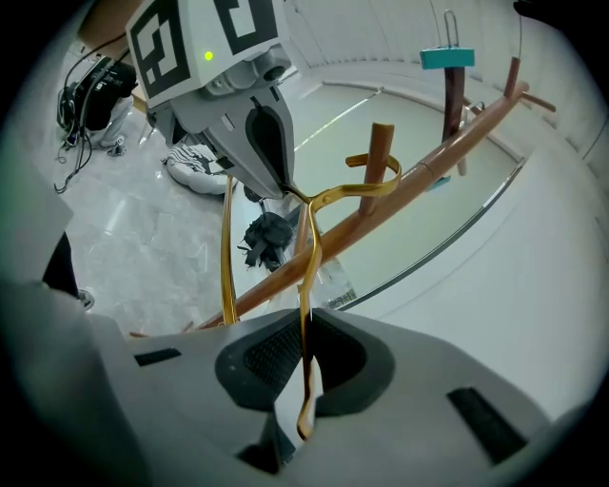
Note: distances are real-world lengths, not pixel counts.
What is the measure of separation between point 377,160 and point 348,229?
0.082 meters

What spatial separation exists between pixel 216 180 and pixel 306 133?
127.9 centimetres

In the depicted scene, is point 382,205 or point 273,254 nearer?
point 382,205

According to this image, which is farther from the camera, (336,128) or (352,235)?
(336,128)

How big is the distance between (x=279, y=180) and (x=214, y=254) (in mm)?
1381

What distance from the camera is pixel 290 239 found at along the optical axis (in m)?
1.151

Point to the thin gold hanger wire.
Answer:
[308, 275]

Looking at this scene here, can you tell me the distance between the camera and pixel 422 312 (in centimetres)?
46.5

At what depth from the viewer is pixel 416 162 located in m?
0.830

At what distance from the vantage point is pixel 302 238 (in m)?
0.211

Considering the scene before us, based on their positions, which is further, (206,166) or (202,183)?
(206,166)

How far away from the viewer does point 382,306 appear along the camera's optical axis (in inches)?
22.07

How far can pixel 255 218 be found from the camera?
59.35 inches

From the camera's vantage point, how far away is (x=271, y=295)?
21.6cm

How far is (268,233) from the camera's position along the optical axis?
1065 millimetres

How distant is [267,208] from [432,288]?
1764 millimetres

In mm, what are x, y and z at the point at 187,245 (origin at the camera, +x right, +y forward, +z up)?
(-1035, 1029, -51)

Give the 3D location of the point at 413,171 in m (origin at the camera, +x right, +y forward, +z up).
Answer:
(0.126, 0.139, 0.082)
